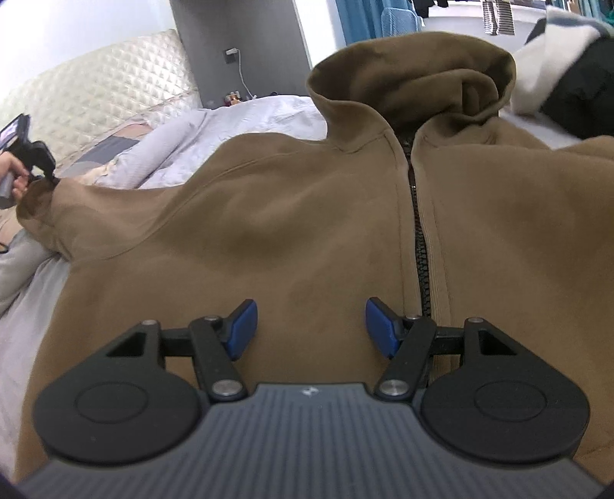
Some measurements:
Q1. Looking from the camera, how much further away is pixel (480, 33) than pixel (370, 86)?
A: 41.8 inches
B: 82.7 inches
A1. A

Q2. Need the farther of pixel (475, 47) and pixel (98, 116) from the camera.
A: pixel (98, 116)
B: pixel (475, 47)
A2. A

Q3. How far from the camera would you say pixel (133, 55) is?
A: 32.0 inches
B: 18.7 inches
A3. A

